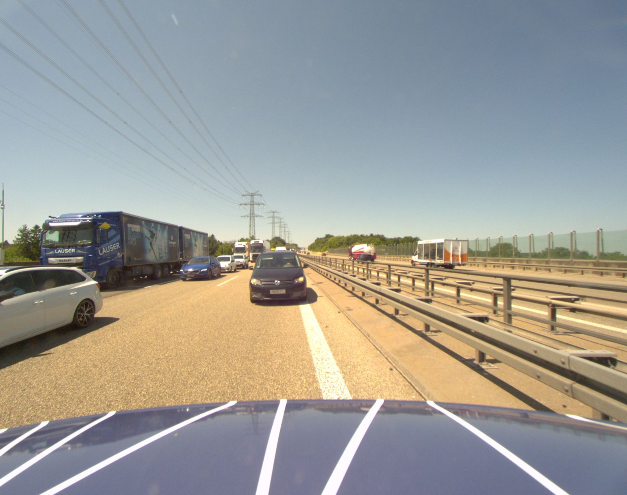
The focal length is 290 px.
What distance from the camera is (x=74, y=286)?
573cm

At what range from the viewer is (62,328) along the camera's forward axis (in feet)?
16.8

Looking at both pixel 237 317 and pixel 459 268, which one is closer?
pixel 237 317

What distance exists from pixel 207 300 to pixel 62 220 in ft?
27.0

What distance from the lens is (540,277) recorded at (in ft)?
76.0

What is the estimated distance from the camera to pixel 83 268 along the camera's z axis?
11.4m

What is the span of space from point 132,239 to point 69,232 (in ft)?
10.5

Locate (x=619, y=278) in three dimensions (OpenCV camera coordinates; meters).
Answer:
(20.54, 2.18, 21.78)

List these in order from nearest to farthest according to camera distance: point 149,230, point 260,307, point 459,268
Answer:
1. point 260,307
2. point 149,230
3. point 459,268

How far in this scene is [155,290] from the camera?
13.0 meters

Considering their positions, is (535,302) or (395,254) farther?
(395,254)

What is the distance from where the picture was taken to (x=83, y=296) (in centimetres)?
577

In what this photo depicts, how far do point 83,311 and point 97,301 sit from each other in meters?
0.66

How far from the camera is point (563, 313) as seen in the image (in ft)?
16.2

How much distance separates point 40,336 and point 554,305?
9.30 meters

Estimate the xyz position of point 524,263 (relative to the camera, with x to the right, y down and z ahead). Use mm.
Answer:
(20764, 1620, 31123)

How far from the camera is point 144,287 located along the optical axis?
1440 cm

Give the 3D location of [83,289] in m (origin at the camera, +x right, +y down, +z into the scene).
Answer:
(-5.28, 0.96, 5.96)

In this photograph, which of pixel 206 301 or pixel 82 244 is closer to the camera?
pixel 206 301

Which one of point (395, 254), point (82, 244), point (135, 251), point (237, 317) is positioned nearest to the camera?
point (237, 317)

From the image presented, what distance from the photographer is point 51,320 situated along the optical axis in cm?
483

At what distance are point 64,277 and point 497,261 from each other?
3895cm

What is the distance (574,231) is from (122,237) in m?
33.7
